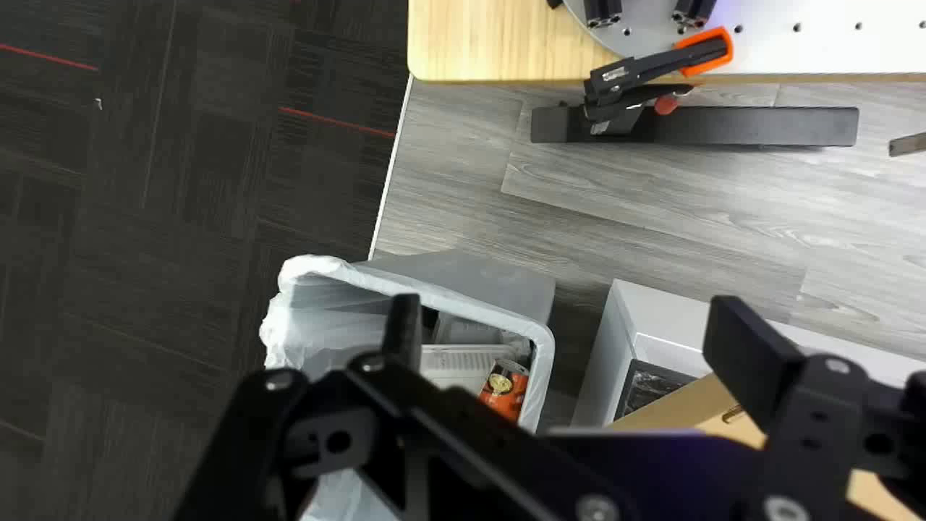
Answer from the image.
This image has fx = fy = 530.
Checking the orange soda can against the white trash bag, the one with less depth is the white trash bag.
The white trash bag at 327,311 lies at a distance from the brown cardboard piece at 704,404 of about 55cm.
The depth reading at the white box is 73cm.
